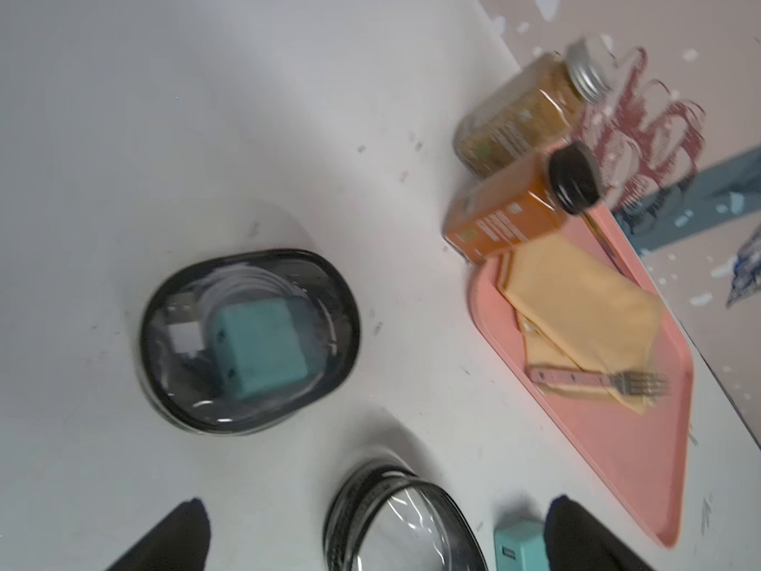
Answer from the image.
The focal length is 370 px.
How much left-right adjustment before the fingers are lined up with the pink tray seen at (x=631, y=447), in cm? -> 28.3 cm right
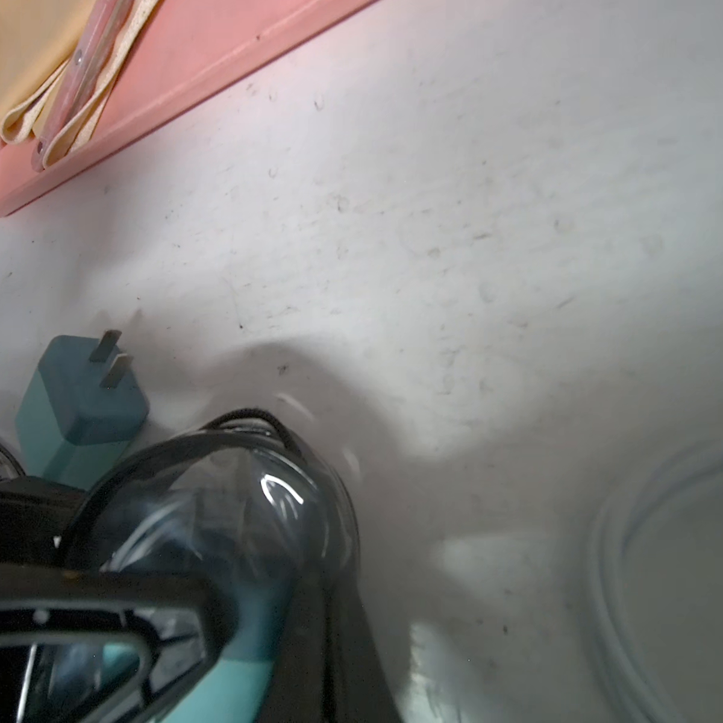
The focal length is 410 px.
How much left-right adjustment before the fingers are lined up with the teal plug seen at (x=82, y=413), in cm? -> 8.6 cm left
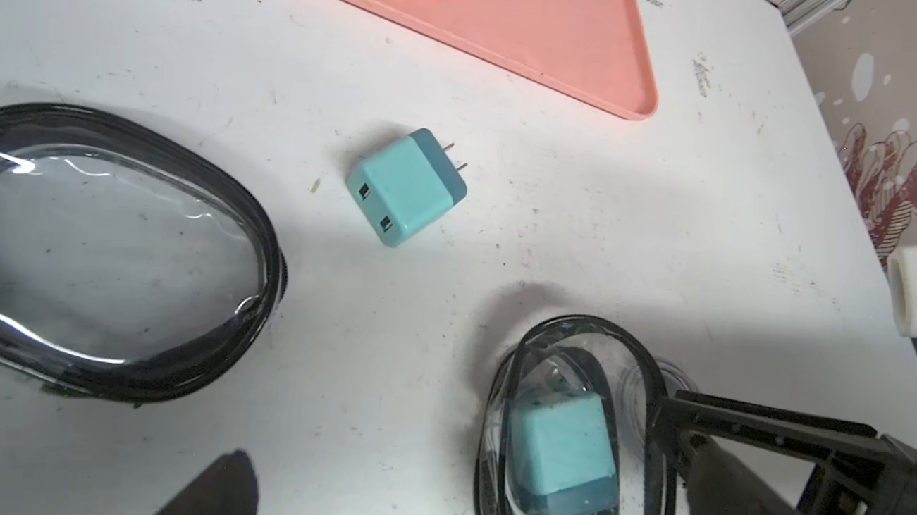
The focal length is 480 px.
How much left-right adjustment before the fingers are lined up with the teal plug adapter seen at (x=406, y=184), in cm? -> 3.1 cm left
